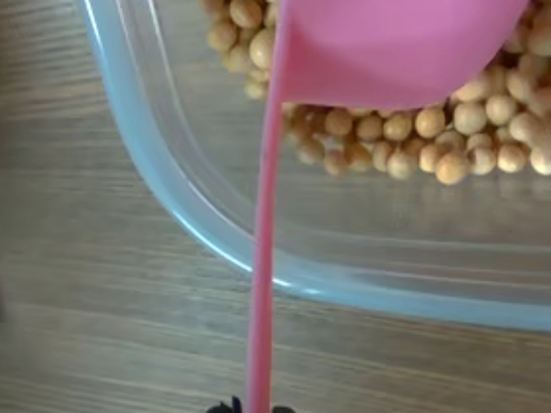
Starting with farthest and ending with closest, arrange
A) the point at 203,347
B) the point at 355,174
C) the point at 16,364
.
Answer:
the point at 16,364
the point at 203,347
the point at 355,174

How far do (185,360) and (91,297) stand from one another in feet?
0.150

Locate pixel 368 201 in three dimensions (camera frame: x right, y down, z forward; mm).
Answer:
(27, -1, 183)

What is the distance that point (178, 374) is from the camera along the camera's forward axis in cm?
25.4

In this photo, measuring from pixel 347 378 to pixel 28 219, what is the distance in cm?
13.5

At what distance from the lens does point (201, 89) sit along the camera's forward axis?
19.0 centimetres

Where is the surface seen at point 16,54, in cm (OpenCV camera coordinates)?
(-8.7, -5.1, 21.1)

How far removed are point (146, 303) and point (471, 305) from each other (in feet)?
0.529

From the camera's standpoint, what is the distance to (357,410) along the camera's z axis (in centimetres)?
22.7

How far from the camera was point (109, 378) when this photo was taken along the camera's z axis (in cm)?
27.4

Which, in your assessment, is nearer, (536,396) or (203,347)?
(536,396)

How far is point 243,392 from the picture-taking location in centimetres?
24.5

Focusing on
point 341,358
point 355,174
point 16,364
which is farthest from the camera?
point 16,364

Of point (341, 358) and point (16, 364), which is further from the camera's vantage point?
point (16, 364)

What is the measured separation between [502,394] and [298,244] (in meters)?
0.079

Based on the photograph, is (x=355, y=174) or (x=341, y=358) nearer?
(x=355, y=174)

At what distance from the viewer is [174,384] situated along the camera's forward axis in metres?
0.259

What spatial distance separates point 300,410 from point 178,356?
52 mm

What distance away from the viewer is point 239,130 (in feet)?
0.624

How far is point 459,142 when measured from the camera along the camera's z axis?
15.7 centimetres

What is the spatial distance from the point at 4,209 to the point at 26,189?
18 mm

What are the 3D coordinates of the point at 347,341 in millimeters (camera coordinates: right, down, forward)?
(24, 45, 214)

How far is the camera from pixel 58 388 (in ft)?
0.958
